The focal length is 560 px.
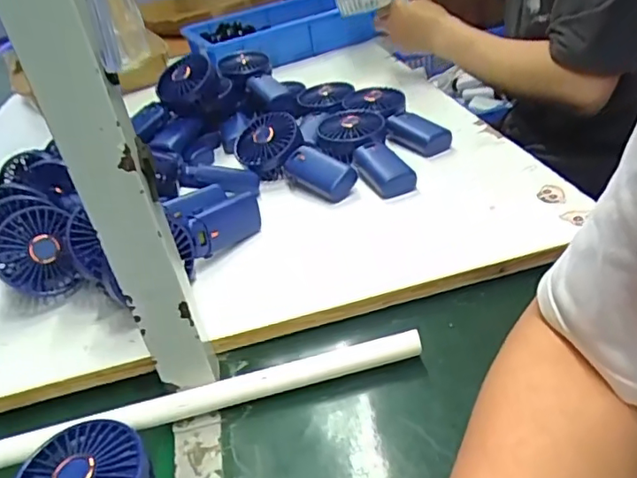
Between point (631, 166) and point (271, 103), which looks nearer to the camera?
point (631, 166)

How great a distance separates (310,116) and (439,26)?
11.07 inches

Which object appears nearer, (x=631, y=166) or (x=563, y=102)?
(x=631, y=166)

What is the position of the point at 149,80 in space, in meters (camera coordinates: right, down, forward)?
(-0.336, -0.316, 1.124)

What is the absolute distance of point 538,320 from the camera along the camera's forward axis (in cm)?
35.9

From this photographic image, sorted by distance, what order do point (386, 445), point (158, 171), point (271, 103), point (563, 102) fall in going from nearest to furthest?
1. point (386, 445)
2. point (158, 171)
3. point (563, 102)
4. point (271, 103)

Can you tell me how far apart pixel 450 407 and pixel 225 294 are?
10.32 inches

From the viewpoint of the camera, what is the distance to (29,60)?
29.3 centimetres

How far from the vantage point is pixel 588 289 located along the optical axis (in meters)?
0.306

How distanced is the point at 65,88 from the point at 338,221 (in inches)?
14.56

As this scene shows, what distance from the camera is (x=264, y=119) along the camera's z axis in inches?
28.77

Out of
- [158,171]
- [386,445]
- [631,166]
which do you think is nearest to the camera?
[631,166]

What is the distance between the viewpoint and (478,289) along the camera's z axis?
50.6 cm

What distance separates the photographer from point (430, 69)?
5.556 feet

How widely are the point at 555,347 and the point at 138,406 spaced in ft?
0.969

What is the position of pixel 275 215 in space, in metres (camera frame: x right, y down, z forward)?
(-0.048, -0.026, 0.628)

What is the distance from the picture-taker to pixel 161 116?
0.757 m

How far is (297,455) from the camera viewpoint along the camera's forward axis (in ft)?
1.286

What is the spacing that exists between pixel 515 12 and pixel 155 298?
772 mm

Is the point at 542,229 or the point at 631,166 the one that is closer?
the point at 631,166

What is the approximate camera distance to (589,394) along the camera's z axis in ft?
1.013

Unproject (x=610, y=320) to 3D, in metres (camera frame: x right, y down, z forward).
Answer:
(0.153, 0.043, 0.297)

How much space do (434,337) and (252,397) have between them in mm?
157
